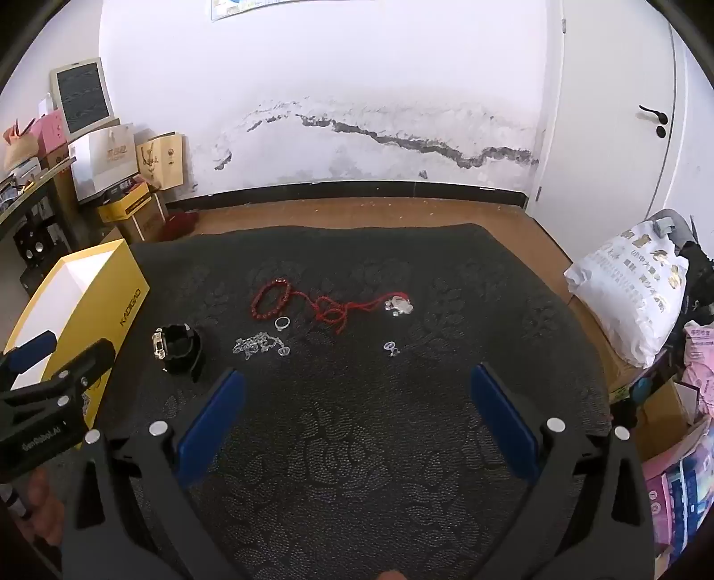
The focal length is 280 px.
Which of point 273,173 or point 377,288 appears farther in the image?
point 273,173

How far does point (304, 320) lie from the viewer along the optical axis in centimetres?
34.4

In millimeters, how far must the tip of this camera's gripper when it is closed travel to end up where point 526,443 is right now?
84

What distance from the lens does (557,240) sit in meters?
1.306

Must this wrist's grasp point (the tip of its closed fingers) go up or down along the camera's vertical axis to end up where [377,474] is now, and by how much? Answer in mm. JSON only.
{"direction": "down", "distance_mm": 129}

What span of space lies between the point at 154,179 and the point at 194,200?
1.152 ft

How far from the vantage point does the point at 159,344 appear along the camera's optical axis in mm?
256

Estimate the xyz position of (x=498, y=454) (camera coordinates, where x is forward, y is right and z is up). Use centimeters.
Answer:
(21.1, 13.9, -16.1)

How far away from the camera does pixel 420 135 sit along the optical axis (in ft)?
4.503

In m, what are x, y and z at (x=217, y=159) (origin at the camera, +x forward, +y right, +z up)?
(1.392, -0.875, 0.826)

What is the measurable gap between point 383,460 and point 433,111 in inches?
63.97

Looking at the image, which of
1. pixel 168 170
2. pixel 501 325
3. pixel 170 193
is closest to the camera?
pixel 501 325

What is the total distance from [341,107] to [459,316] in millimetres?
1405

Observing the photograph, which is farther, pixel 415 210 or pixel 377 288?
pixel 415 210

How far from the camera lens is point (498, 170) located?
4.880 ft

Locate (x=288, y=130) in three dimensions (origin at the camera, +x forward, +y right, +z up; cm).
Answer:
(132.7, -40.1, 92.1)

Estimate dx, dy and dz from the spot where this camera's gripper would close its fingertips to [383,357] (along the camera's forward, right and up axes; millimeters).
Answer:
(176, 28, -37)

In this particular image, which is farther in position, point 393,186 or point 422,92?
point 393,186

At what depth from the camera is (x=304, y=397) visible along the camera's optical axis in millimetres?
267

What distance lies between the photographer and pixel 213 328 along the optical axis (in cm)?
33.1

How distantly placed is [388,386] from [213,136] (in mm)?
1708

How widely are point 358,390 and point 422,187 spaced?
1564 millimetres

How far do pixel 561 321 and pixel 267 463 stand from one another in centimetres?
43.2

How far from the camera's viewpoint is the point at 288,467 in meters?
0.212

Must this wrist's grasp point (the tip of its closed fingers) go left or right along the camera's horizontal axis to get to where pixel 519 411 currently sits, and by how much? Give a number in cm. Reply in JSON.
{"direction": "right", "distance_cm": 5.3}

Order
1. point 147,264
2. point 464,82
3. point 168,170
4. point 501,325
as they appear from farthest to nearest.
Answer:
point 168,170 → point 464,82 → point 147,264 → point 501,325

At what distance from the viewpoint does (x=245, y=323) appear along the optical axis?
339 mm
